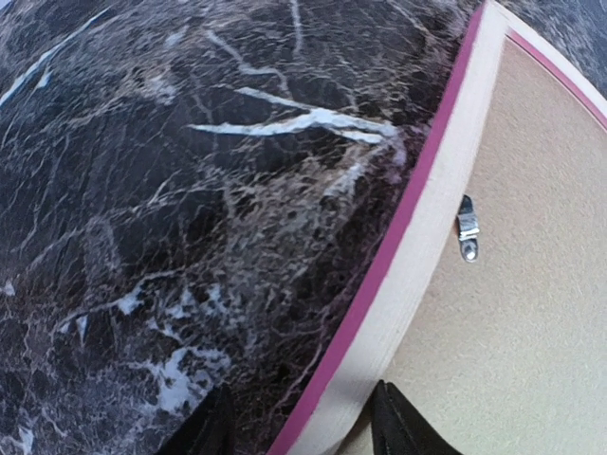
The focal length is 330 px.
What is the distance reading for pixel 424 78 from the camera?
0.405 feet

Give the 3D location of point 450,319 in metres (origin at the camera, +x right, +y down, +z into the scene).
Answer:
(0.055, 0.032, 0.103)

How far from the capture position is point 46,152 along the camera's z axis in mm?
106

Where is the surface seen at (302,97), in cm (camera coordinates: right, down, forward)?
(0.3, -5.0, 11.7)

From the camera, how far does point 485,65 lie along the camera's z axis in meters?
0.107

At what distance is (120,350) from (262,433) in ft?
0.195

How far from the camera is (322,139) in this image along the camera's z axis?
0.116 meters

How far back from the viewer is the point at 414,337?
10.1 cm

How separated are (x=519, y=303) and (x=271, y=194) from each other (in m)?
0.106

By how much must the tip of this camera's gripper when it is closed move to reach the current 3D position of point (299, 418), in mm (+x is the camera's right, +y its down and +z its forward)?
(-1, 7, 0)

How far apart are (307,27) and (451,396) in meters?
0.158

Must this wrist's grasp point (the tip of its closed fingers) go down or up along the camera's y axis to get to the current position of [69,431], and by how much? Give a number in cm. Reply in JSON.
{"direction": "down", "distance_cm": 3.0}

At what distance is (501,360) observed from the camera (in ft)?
0.339

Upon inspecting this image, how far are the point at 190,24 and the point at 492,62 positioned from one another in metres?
0.131

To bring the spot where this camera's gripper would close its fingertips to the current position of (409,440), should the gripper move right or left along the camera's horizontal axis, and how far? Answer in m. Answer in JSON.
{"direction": "right", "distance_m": 0.024}

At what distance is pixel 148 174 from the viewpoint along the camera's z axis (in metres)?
0.109

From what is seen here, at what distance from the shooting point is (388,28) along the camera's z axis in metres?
0.125

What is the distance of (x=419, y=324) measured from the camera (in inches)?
4.00

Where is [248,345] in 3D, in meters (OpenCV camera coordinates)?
(-0.016, 0.040, 0.105)

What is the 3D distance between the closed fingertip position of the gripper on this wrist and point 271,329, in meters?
0.027

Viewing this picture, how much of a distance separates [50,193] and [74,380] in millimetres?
74

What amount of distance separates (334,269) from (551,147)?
0.118m
